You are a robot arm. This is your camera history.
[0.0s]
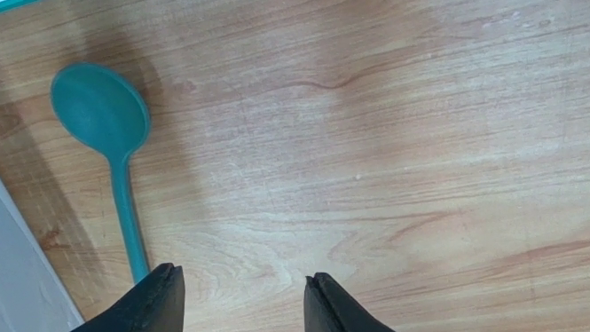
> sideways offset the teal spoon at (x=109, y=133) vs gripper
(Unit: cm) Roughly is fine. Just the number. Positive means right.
-6
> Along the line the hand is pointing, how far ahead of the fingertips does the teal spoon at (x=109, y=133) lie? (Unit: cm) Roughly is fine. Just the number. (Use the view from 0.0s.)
10
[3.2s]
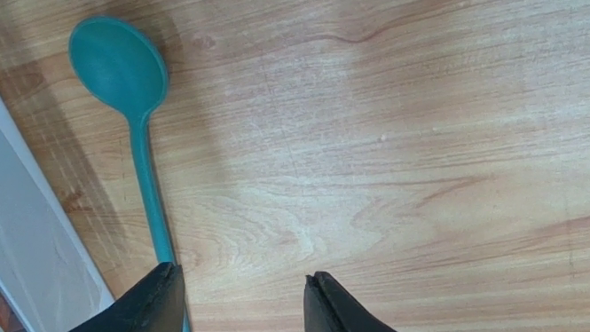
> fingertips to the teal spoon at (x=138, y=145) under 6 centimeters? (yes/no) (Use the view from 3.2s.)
No.
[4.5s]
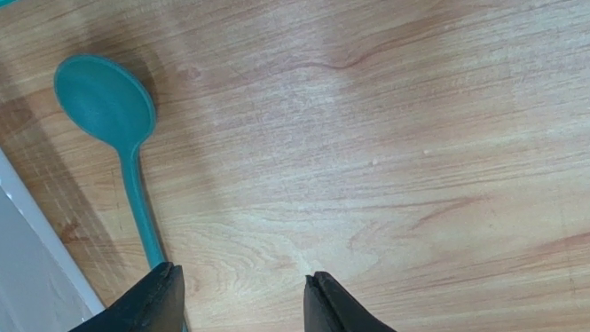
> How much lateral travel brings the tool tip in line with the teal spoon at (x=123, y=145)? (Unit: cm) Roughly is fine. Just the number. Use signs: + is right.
-5
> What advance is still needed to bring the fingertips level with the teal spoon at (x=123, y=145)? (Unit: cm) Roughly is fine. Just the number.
9
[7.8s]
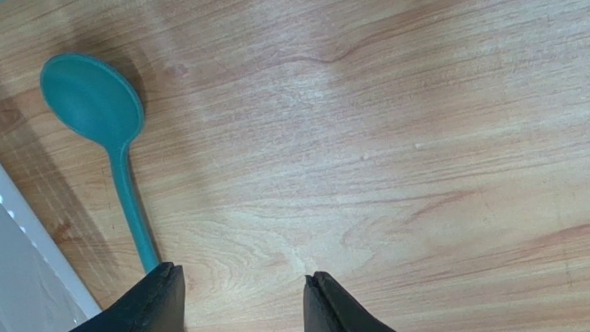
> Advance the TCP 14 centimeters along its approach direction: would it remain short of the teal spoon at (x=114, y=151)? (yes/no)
No.
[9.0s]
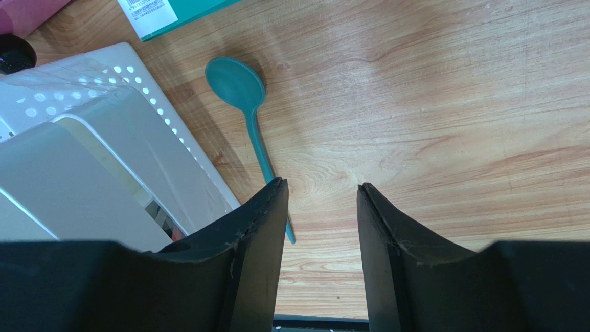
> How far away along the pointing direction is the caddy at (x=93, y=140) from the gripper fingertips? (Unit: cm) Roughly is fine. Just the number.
3
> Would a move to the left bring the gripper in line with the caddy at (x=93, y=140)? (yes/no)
Yes.
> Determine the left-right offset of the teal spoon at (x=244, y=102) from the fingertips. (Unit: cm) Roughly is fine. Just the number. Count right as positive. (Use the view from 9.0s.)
-6
